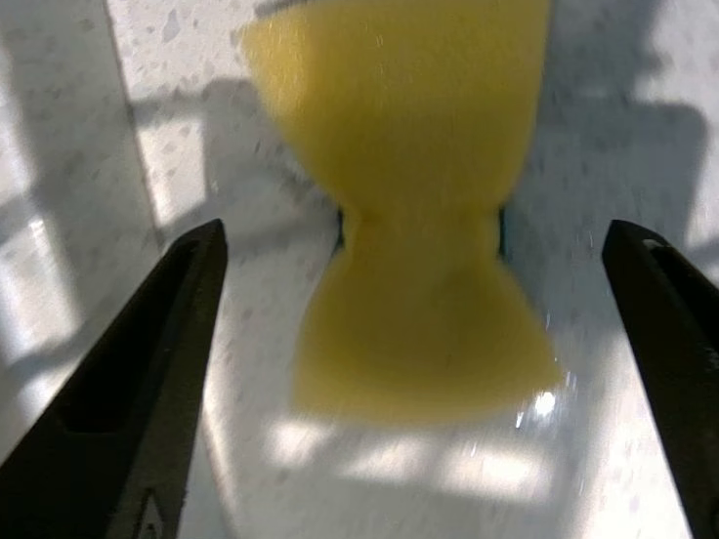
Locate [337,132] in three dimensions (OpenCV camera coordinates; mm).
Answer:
(-5, -30, 137)

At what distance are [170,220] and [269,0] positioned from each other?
0.06 meters

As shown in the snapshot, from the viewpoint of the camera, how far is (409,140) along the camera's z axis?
134 millimetres

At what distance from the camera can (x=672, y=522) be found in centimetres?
17.4

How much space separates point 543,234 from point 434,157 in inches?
1.54

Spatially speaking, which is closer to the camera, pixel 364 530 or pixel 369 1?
pixel 369 1

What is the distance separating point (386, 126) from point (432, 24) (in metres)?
0.02

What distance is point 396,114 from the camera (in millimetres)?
133

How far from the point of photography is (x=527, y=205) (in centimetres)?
15.4

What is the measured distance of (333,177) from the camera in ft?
0.46

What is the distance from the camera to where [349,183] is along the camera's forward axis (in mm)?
140

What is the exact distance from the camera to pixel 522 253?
157mm

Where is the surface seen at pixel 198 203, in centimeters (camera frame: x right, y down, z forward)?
(-4.3, -1.8, 17.0)

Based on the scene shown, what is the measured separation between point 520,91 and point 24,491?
0.11 metres

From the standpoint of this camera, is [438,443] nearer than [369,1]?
No

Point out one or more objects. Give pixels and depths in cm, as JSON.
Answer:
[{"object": "yellow sponge", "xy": [416, 197], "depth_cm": 13.8}]

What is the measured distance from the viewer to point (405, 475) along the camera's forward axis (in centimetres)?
18.8
